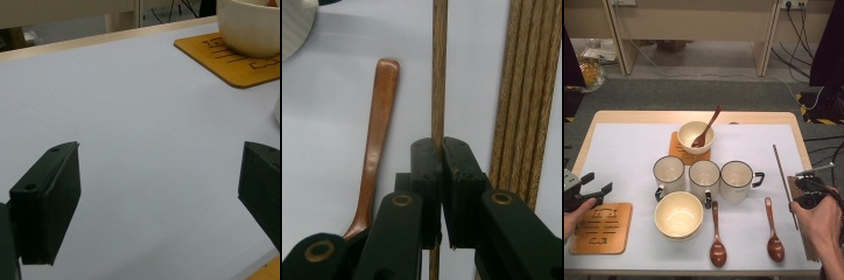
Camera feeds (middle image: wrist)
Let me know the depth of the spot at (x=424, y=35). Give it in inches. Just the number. 6.9
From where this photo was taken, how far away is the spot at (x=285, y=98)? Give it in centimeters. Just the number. 18.1
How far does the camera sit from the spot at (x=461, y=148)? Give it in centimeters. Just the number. 9.8
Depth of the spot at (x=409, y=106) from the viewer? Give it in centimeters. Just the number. 17.4
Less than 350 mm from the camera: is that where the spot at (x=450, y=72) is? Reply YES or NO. YES.
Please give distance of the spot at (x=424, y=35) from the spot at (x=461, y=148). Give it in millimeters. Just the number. 109
